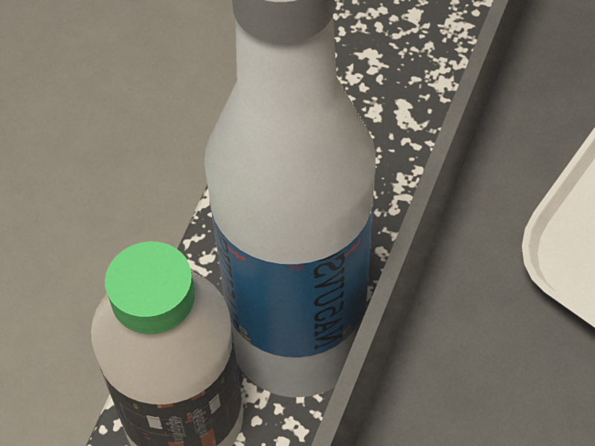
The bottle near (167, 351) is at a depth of 40 cm.
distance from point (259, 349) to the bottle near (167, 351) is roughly 7 cm
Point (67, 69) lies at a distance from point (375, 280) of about 134 cm.
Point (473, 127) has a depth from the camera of 55 cm.
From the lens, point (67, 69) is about 179 cm away.
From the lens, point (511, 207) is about 55 cm away.
